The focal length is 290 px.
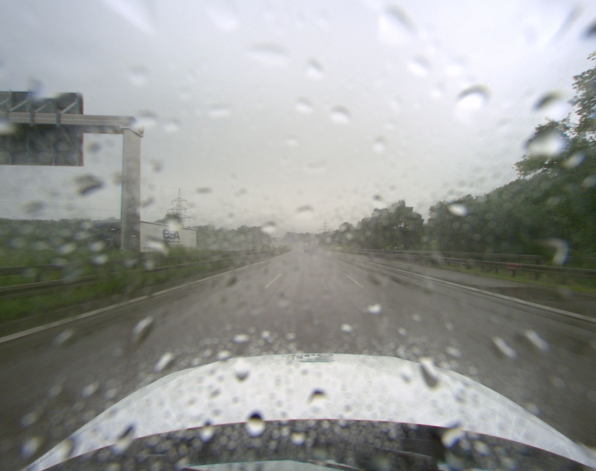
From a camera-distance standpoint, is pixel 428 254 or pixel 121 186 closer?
pixel 121 186

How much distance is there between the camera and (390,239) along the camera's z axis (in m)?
50.8

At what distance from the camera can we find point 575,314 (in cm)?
627

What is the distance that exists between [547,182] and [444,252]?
13592 mm

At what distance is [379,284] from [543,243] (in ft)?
268

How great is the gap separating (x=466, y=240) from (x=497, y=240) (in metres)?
12.7

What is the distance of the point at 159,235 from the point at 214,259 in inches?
486

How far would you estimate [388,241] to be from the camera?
165 ft

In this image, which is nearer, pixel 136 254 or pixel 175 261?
pixel 136 254

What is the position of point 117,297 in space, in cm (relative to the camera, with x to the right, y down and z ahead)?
(-594, 205, 955)

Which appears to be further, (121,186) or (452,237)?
(452,237)

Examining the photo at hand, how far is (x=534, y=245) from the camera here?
6882 cm

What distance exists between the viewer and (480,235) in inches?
2317

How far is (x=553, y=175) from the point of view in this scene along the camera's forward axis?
24438mm

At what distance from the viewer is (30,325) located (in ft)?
21.4

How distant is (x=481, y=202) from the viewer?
61759mm

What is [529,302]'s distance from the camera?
300 inches

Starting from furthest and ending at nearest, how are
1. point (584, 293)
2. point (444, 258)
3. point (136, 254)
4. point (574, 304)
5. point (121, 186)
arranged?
point (444, 258)
point (121, 186)
point (136, 254)
point (584, 293)
point (574, 304)

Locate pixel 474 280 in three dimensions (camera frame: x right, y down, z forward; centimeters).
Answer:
(820, 207, 1294)

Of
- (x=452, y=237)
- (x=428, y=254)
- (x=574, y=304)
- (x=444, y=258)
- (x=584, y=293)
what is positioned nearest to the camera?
(x=574, y=304)

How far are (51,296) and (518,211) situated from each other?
72956mm

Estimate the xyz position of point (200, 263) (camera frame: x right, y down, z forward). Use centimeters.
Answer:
(-576, 165, 1707)

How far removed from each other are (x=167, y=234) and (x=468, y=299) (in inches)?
1161
